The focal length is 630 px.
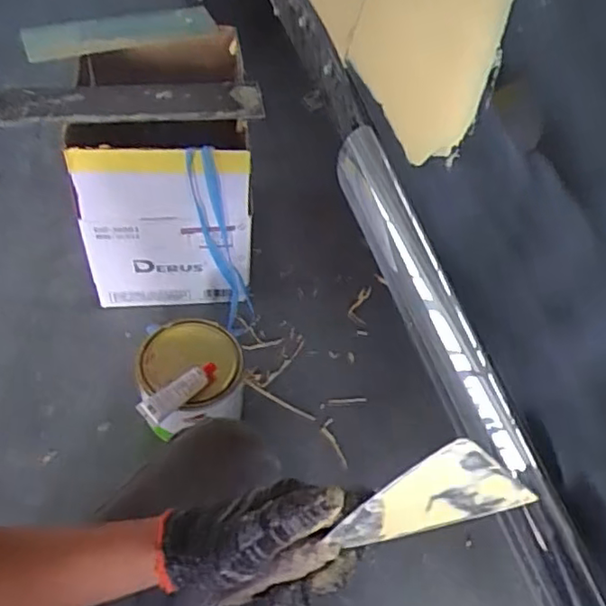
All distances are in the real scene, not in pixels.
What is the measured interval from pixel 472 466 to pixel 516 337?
0.639 ft

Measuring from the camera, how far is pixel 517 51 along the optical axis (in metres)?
0.435

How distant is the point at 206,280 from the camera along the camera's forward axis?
1130 mm

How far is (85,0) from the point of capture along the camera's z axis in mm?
1215

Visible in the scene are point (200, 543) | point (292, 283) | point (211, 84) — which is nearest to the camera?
point (200, 543)

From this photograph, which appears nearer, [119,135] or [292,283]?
[119,135]

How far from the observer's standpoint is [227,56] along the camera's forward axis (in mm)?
1100

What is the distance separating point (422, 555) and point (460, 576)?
0.063m

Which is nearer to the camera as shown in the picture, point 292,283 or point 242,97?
point 242,97

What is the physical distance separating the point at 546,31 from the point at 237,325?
2.729ft

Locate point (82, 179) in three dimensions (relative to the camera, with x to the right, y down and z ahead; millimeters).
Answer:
(-332, -187, 943)

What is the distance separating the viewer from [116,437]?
1.119 meters

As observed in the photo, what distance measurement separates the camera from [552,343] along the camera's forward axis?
1.523 ft

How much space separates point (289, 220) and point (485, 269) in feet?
3.337

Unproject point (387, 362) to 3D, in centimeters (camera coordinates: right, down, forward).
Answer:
(15.1, 10.6, 112.4)

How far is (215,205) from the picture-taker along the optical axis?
3.261ft

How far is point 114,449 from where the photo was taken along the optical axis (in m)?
1.119

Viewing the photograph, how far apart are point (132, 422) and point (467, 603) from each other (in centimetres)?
62.3

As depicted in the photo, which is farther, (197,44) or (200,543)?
(197,44)

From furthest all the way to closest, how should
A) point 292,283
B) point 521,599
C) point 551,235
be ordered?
point 292,283
point 521,599
point 551,235

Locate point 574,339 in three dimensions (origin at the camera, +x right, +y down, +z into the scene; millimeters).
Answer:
(189, 25, 435)

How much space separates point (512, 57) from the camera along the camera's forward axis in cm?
44.0

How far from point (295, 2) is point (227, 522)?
0.844 meters
